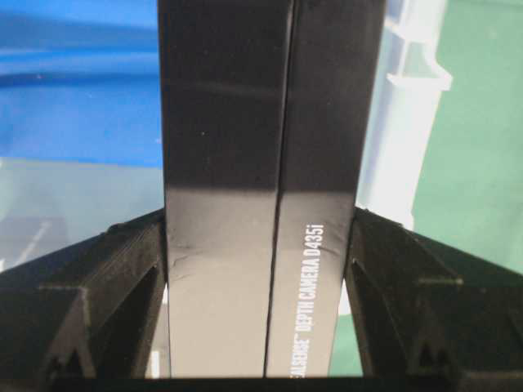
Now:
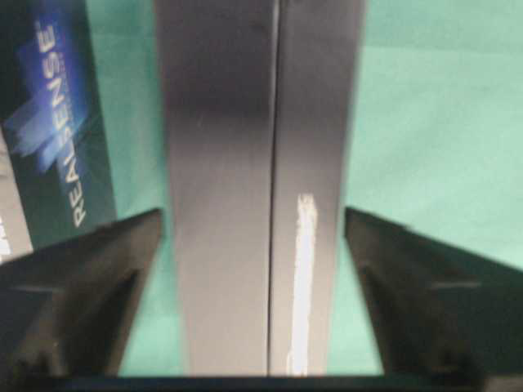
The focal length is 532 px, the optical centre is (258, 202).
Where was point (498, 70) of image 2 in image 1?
hidden
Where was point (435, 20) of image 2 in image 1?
hidden
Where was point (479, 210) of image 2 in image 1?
hidden
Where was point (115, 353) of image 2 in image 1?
on the gripper
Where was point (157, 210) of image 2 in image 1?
on the gripper
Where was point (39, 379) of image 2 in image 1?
on the gripper
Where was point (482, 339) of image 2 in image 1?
on the gripper
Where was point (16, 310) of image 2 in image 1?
on the gripper
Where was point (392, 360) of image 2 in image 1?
on the gripper
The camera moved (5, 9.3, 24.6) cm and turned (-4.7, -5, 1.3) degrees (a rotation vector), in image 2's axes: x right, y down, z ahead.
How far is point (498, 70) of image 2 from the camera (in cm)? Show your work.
Match in image 1: hidden, so can't triangulate
Depth ≈ 23.3 cm
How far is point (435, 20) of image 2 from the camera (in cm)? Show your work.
Match in image 1: hidden, so can't triangulate
Depth ≈ 22.4 cm
